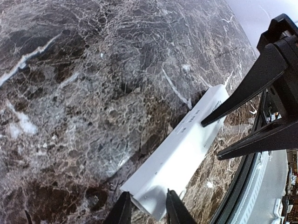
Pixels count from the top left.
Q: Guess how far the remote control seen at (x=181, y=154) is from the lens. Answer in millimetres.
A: 109 millimetres.
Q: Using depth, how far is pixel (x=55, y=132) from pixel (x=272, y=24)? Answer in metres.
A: 0.164 metres.
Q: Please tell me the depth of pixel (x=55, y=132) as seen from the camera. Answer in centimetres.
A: 8.8 centimetres.
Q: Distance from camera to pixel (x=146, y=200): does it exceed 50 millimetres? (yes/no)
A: Yes.
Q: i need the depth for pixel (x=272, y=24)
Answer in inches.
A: 3.0 inches.
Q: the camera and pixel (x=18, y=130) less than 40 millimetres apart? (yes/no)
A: No.
